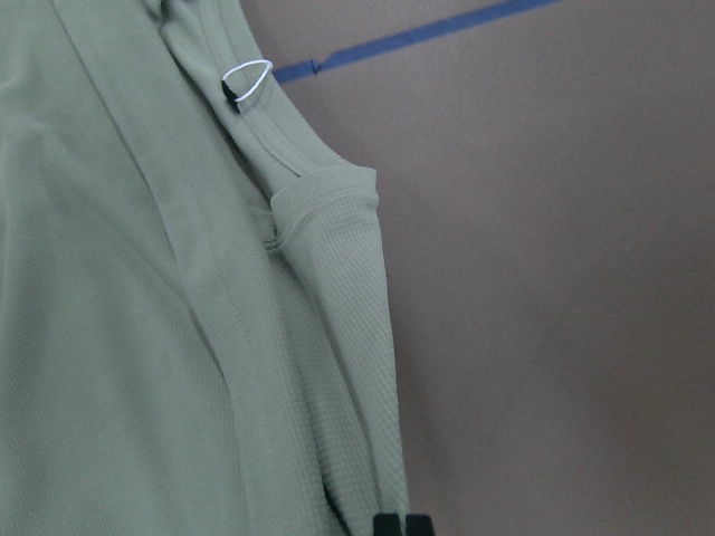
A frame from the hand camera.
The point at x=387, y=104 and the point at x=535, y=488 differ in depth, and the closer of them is the point at x=535, y=488.
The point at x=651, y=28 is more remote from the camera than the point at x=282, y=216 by 2.3 in.
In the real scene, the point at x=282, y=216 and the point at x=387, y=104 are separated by 4.1 in, point to point.
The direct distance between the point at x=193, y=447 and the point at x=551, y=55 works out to 11.5 in.
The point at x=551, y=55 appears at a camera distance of 11.9 in.
